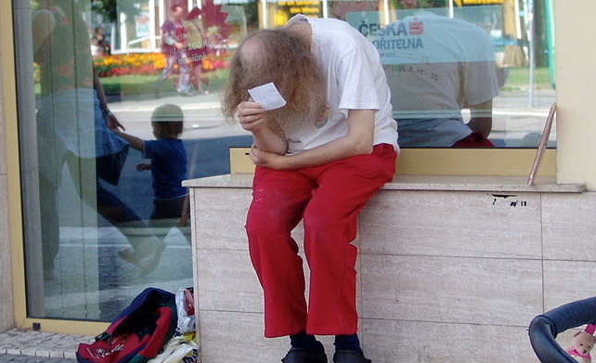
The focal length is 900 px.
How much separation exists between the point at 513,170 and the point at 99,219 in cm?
240

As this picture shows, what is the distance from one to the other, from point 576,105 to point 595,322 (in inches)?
62.7

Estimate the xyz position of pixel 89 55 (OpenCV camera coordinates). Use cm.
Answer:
(-118, -72, 507)

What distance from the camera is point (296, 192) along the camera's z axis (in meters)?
3.84

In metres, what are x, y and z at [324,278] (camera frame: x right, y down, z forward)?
(0.11, 0.39, 3.62)

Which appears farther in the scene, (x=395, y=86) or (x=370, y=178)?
(x=395, y=86)

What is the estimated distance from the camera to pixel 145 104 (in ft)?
16.6

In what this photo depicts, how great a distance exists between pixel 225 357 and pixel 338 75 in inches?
57.7

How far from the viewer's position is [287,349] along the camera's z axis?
4.15 m

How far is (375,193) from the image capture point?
3928 mm

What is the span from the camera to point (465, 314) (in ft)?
12.6

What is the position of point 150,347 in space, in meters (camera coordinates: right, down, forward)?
(-0.69, 0.78, 4.17)

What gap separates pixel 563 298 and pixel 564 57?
0.98m

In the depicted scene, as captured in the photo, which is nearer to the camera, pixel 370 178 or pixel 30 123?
pixel 370 178

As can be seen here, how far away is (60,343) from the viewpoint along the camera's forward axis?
4858 millimetres

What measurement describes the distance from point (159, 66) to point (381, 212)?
1729mm

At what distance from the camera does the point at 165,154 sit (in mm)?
5060

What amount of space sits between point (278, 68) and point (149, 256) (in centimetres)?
191

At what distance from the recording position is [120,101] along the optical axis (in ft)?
16.6

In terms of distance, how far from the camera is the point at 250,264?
4171 millimetres

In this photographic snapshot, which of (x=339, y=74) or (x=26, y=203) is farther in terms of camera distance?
(x=26, y=203)
